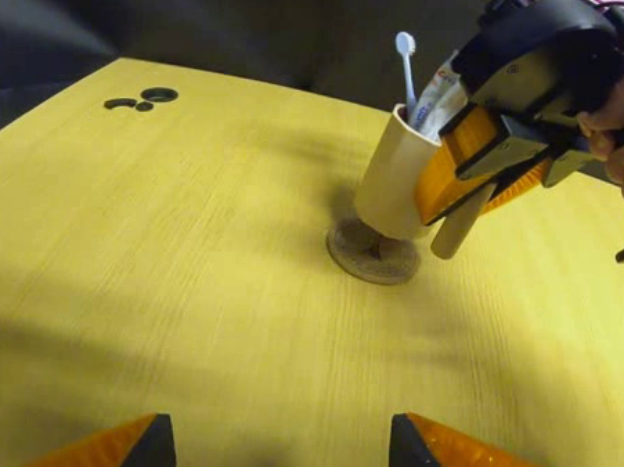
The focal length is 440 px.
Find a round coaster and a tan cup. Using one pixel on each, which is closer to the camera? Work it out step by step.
Round coaster: at (374, 257), depth ≈ 38.6 cm
Tan cup: at (404, 147), depth ≈ 30.2 cm
Comparison: 30.2 < 38.6
Answer: tan cup
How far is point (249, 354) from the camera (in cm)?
28.6
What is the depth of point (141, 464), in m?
0.107
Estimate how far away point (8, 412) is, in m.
0.204
